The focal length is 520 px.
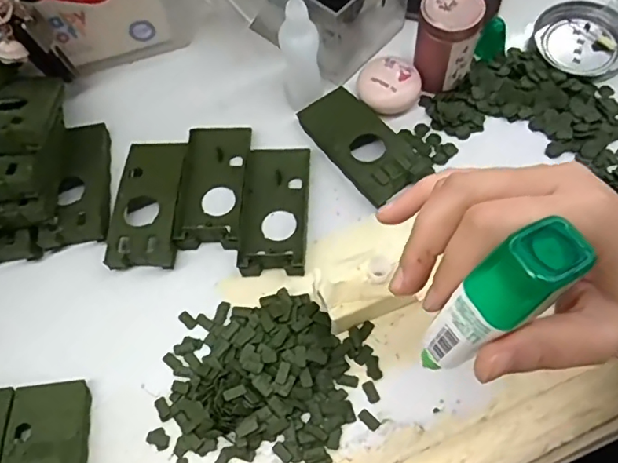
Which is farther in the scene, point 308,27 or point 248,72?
point 248,72

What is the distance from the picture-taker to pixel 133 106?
1.453ft

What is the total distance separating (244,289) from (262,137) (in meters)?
0.129

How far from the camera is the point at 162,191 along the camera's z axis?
0.388 meters

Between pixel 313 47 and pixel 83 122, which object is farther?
pixel 83 122

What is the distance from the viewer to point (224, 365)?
33.0 centimetres

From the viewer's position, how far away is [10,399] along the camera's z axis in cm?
33.1

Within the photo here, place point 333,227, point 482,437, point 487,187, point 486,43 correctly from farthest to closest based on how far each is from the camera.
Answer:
1. point 486,43
2. point 333,227
3. point 482,437
4. point 487,187

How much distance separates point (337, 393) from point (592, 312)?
175 mm

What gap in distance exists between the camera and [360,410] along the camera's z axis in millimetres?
317

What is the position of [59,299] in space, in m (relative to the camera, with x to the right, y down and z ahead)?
(-0.178, 0.050, 0.374)

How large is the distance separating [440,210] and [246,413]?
18.8 centimetres

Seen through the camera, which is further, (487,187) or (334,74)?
(334,74)

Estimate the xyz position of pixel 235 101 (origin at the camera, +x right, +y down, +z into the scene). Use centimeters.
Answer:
(-5.9, -10.4, 44.1)

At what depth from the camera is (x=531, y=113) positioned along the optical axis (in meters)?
0.405

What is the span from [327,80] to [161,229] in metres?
0.185

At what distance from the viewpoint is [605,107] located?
40.4 cm

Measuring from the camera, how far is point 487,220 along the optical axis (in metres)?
0.180

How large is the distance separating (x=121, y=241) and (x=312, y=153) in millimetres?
156

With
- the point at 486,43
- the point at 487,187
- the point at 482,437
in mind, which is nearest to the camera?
the point at 487,187

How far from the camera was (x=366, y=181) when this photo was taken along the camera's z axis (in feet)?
1.236

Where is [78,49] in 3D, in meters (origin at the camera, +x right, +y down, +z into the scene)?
(-0.186, -0.145, 0.450)

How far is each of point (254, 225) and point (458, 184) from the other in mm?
209
